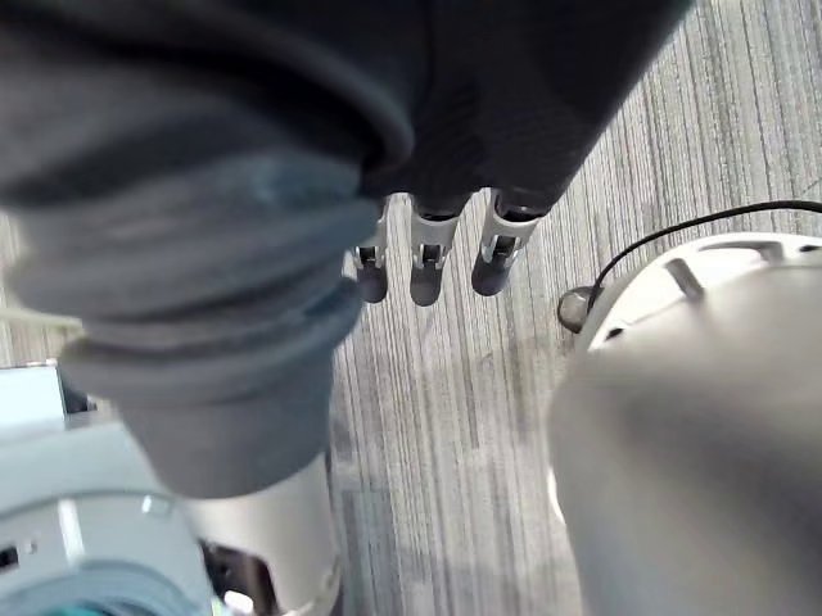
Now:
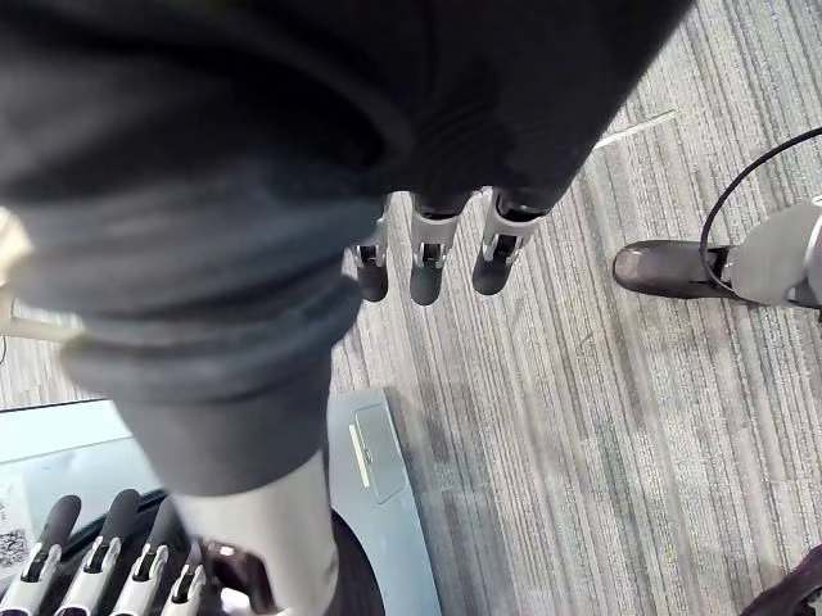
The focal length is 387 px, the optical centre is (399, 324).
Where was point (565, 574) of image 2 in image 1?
[446, 569]
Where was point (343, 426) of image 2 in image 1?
hidden
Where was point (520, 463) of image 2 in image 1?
[418, 468]
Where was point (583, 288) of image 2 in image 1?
[488, 309]
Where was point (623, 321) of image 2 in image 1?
[519, 345]
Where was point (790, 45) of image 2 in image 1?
[693, 114]
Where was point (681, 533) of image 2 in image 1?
[546, 536]
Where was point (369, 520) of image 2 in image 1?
hidden
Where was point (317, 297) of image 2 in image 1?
on the gripper
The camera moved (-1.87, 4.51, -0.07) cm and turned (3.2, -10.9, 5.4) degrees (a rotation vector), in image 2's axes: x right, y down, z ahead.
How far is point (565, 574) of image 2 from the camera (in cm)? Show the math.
Match in image 1: (446, 569)
Lens distortion: small
With the camera's turn undone = (446, 569) rotated by (-3.2, 10.9, -5.4) degrees = (553, 604)
Shift in y = 604 - 574 = 30 px
Pixels from centre = 604 - 324 = 280 px
Depth = (focal length × move down - pixels from centre × move ahead) / shift = (387 × 4.51 - 280 × (-0.07)) / 30 = (1745.37 - (-19.6)) / 30 = 1764.97 / 30 = 58.8 cm
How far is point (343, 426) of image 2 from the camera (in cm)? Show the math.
Match in image 1: hidden, so can't triangulate
Depth ≈ 57.1 cm
